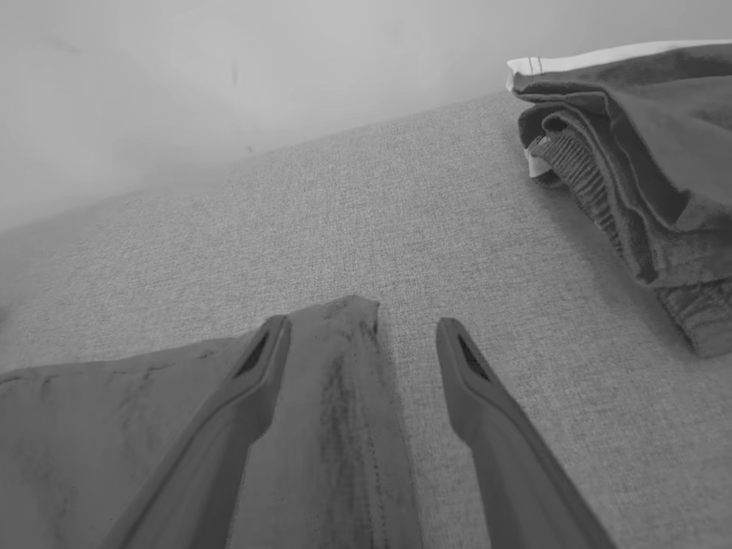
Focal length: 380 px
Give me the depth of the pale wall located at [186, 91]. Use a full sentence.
From the lens, the pale wall located at [186, 91] is about 0.426 m away.
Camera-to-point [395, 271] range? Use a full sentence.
The distance from the camera to point [395, 271] is 0.184 m.
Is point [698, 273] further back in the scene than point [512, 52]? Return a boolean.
false
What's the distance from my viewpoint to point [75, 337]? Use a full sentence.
Point [75, 337] appears at a camera distance of 0.213 m.
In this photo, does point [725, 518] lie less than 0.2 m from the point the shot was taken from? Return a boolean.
true
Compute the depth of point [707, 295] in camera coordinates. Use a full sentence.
The distance between the lens and point [707, 295] is 0.121 m.
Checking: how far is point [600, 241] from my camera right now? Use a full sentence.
Point [600, 241] lies at roughly 0.167 m from the camera.
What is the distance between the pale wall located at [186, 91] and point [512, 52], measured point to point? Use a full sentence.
The pale wall located at [186, 91] and point [512, 52] sit about 0.369 m from each other.
